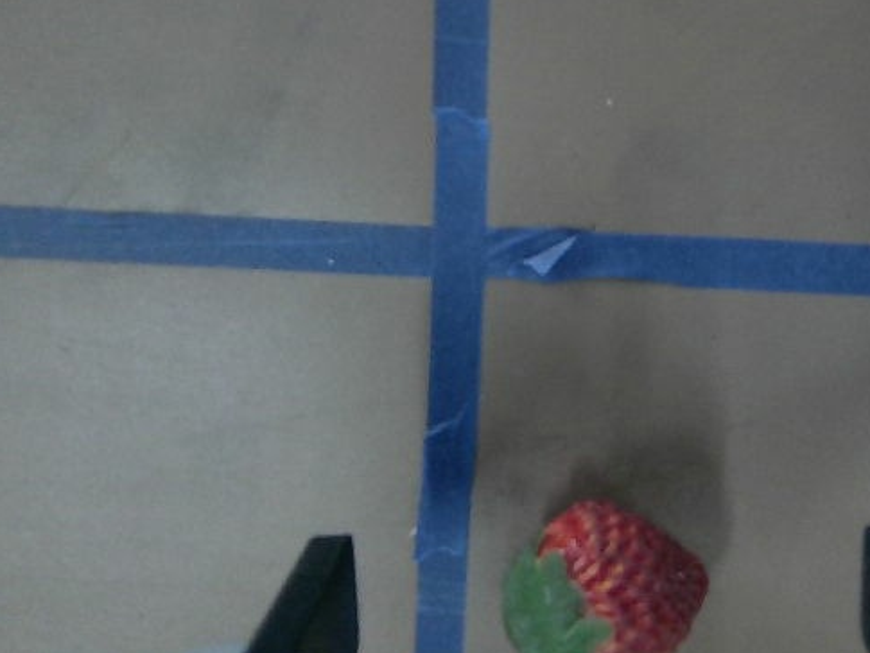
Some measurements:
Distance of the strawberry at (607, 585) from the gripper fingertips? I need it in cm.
1.4cm
